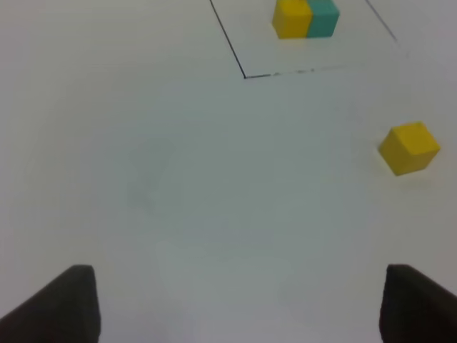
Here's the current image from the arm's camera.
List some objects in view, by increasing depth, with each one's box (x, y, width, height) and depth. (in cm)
1. yellow cube: [379, 122, 62, 53], 43.7 cm
2. yellow cube: [272, 0, 41, 39], 55.3 cm
3. teal cube: [307, 0, 33, 38], 55.7 cm

